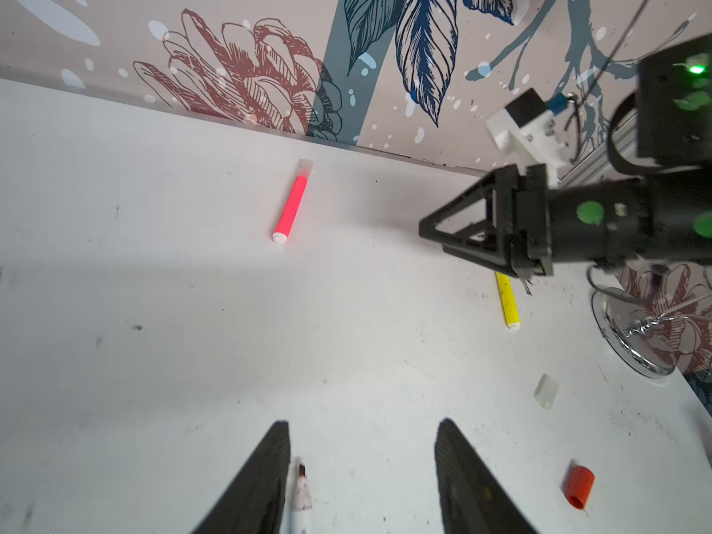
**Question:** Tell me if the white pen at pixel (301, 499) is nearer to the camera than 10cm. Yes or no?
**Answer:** No.

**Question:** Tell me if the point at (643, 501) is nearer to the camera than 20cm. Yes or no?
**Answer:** No.

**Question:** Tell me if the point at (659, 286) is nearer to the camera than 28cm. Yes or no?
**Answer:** No.

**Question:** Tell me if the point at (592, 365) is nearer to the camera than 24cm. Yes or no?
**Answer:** No.

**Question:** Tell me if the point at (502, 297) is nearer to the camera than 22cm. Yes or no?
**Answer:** No.

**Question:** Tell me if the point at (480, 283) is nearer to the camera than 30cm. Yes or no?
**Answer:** No.

